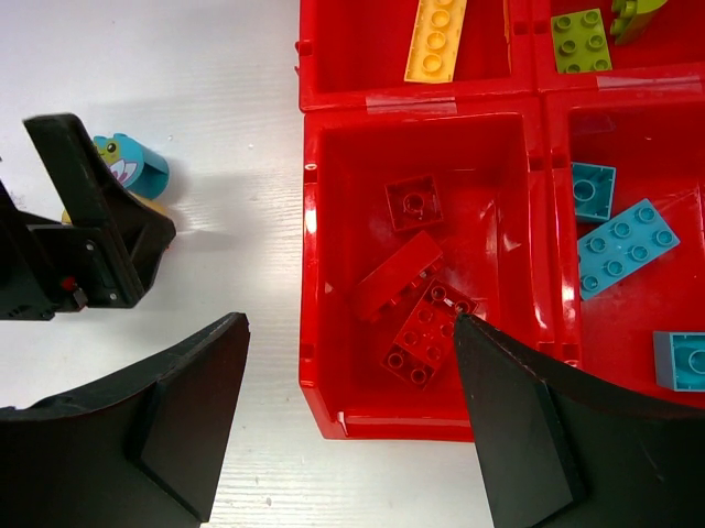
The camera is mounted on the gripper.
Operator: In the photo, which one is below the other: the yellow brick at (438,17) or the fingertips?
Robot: the fingertips
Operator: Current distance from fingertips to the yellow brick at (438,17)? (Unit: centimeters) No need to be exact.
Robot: 24 cm
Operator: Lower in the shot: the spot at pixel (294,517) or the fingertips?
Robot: the spot at pixel (294,517)
